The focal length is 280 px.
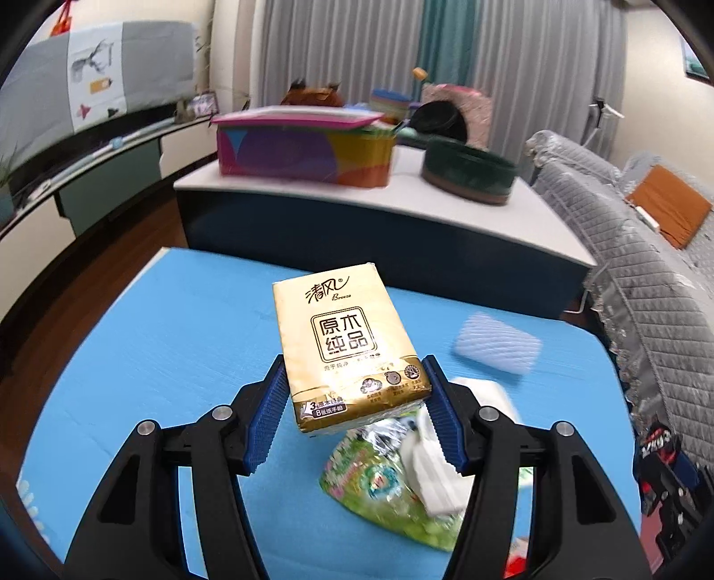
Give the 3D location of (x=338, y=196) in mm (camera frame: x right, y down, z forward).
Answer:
(-21, -104, 289)

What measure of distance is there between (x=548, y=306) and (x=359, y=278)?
31.5 centimetres

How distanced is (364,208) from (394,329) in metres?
0.202

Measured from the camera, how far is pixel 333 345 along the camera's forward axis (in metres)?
0.107

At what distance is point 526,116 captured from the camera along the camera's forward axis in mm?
1437

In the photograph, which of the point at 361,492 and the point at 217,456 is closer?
the point at 217,456

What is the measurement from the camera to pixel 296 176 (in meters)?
0.312

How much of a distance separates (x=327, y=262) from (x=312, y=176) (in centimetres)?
10.8

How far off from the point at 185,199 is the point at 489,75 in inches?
82.35

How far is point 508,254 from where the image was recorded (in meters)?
0.279

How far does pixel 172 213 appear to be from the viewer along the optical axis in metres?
1.127

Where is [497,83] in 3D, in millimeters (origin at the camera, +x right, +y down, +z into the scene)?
(1003, -1484, 1349)

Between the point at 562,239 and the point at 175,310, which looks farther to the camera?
the point at 562,239

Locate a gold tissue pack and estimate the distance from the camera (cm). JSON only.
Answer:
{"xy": [346, 341], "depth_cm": 10.8}

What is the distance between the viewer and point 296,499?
152 millimetres

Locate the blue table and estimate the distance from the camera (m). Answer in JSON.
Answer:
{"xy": [156, 348], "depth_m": 0.227}

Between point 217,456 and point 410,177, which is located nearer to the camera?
point 217,456

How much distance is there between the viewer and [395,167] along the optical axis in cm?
40.4

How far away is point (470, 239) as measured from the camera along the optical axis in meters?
0.280

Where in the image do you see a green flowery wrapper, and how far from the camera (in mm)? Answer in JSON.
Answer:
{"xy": [384, 482], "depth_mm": 154}
